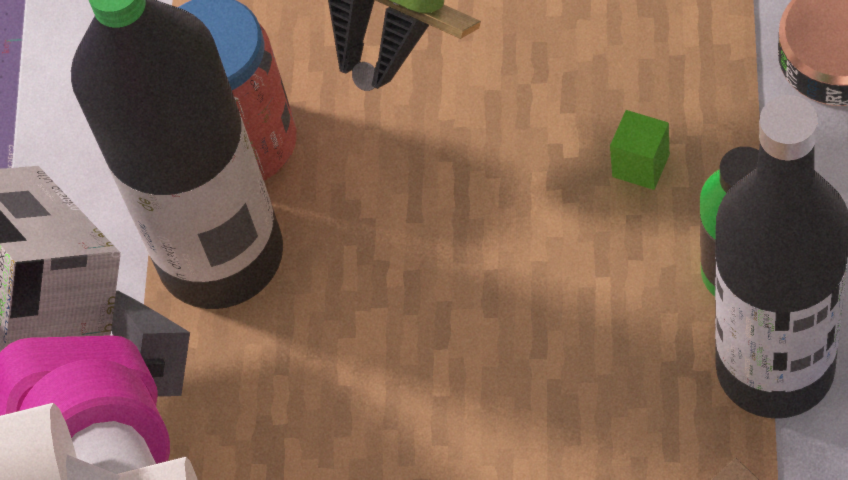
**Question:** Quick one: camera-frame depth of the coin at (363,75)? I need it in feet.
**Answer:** 4.8

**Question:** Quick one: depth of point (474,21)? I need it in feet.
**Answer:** 4.7

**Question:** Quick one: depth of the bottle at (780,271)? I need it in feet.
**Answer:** 4.2

